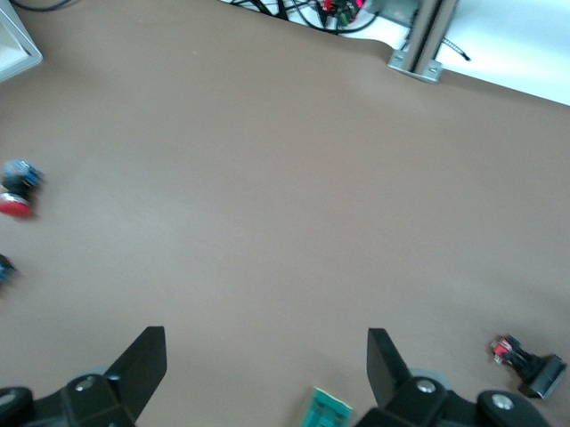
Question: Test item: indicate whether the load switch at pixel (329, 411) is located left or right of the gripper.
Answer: right

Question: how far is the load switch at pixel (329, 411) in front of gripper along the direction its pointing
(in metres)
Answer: 0.211 metres

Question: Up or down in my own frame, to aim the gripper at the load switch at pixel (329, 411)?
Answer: down

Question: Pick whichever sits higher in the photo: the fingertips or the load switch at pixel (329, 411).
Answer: the fingertips

